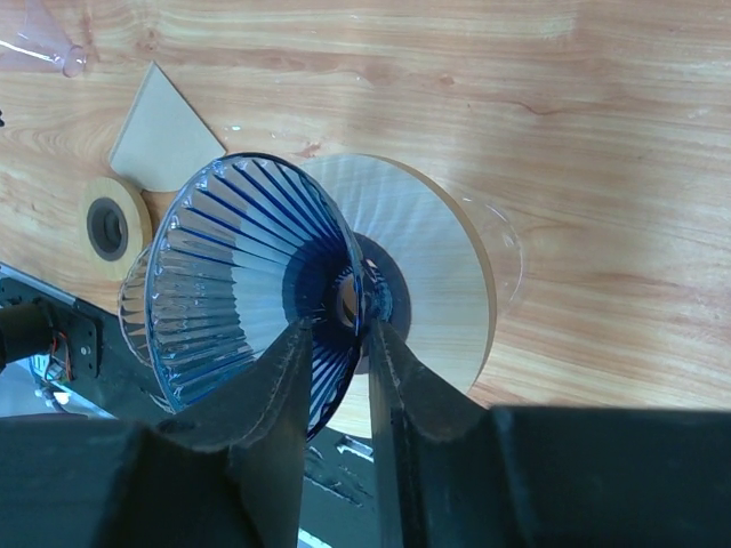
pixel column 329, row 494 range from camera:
409 millimeters.
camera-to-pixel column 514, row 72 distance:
291 millimeters.
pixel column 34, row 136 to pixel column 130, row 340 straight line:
324 millimeters.
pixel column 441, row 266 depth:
177 millimeters.
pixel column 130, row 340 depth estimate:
359 millimeters.
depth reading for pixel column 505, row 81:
294 millimeters.
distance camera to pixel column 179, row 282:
177 millimeters.
